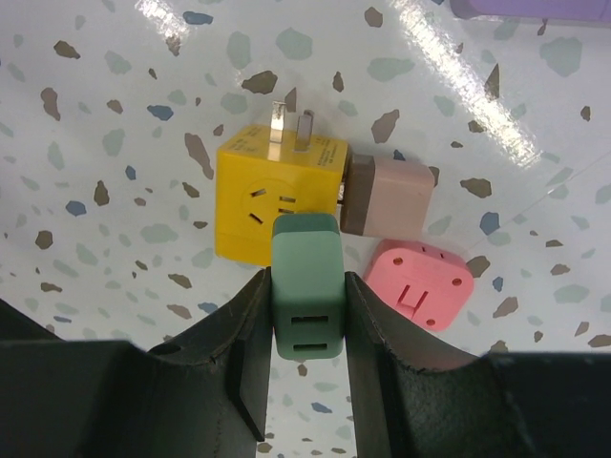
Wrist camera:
What's the minimum gripper opening that fits around the green plug (mm)?
=> 25 mm
Compute the depth of the yellow cube in camera coordinates. In mm, please.
=> 173 mm
So how long's the green plug (mm)?
=> 55 mm
